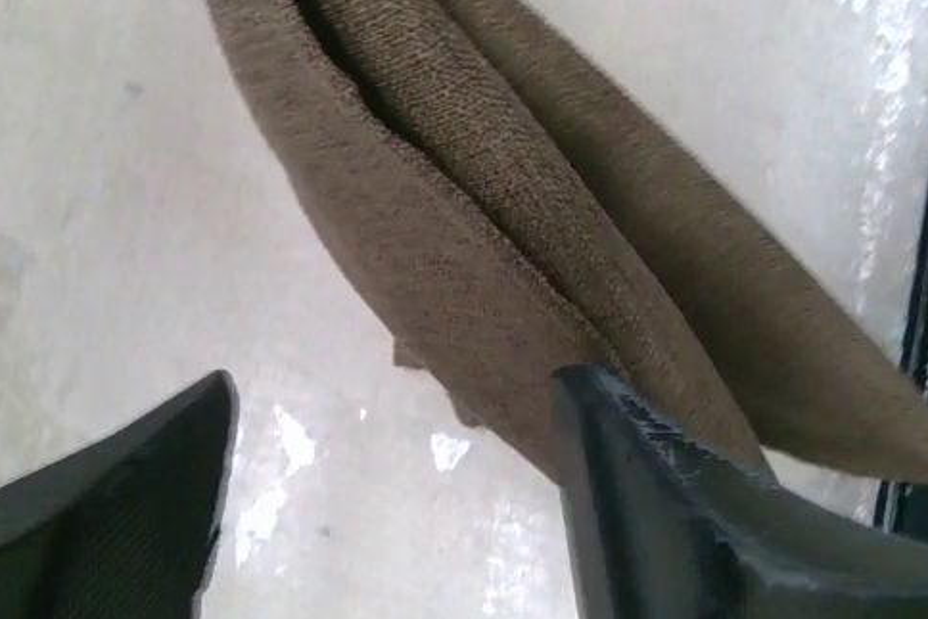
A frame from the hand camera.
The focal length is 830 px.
| the cloth at (541, 244) lateral side | right |
| the cloth at (541, 244) depth estimate | 14 cm |
